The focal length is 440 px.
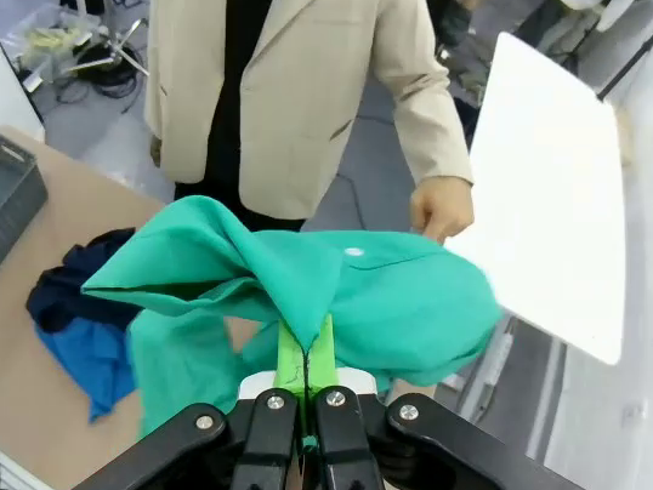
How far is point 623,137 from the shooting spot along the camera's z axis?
2.123m

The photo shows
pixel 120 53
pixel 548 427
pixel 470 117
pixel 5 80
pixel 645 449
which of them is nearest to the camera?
pixel 645 449

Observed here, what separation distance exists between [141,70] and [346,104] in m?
1.772

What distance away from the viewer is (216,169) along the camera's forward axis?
0.949 m

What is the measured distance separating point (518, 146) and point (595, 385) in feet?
3.701

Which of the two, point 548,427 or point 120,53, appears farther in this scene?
point 120,53

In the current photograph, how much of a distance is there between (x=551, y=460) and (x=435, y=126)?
65.71 inches

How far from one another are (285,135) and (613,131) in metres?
1.349

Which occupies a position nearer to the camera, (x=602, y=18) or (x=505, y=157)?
(x=505, y=157)

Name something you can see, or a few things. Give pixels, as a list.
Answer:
- green garment (333, 295)

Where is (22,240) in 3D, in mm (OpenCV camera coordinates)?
(-632, -11, 768)

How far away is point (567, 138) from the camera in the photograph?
1.308m

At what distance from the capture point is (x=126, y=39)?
6.727ft

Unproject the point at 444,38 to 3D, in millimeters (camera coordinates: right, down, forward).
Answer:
(750, -1309, 2523)

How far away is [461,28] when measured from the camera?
8.282 feet

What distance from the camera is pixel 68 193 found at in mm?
840

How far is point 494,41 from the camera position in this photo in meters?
3.148

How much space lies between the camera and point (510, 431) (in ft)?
5.747
